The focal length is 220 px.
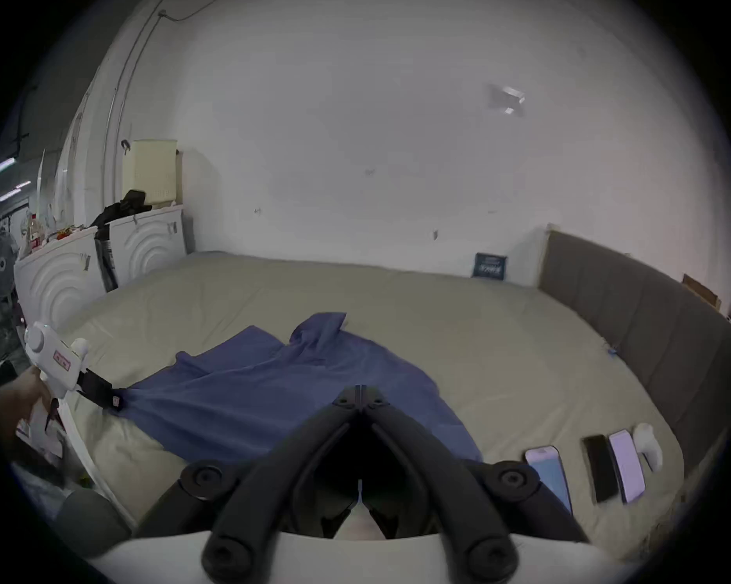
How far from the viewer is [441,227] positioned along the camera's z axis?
1012 millimetres

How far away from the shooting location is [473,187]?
0.909 m

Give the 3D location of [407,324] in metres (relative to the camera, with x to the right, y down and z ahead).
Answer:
(0.112, 0.086, 0.579)

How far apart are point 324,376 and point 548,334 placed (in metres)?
0.630

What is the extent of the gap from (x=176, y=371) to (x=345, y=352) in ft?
1.147

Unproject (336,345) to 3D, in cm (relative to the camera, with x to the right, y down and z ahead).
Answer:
(-5.9, 11.2, 45.2)

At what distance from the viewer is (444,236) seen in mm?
1026

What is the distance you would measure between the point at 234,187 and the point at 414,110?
1.088 metres

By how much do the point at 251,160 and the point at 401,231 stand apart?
0.947m

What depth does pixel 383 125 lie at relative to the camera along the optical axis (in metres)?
0.863

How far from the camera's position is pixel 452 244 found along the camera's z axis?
103.2cm

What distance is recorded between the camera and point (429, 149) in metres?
0.879

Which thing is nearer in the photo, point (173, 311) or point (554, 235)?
point (173, 311)

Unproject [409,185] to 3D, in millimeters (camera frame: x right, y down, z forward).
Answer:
(208, -504, 963)

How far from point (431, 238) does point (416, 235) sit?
7.4 cm

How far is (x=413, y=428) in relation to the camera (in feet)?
0.229

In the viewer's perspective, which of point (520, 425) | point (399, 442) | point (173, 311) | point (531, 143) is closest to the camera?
point (399, 442)

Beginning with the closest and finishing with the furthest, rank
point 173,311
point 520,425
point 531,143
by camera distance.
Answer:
point 520,425
point 173,311
point 531,143

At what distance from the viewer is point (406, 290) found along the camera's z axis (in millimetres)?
800

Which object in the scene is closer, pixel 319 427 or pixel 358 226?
pixel 319 427

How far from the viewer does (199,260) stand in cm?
100.9

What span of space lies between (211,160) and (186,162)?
0.289 metres

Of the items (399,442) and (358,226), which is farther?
(358,226)
